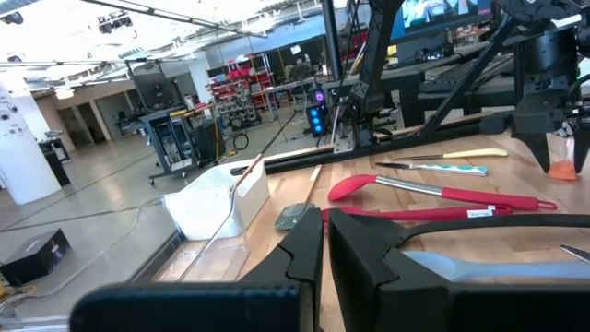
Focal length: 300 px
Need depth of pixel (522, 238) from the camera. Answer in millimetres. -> 276 millimetres
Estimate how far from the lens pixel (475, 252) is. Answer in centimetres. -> 27.5 centimetres
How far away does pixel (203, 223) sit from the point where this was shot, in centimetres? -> 44.3 centimetres
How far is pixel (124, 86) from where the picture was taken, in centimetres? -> 433.4 centimetres
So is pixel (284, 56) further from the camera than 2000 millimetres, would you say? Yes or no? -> Yes
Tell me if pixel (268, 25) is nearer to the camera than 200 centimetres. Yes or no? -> No
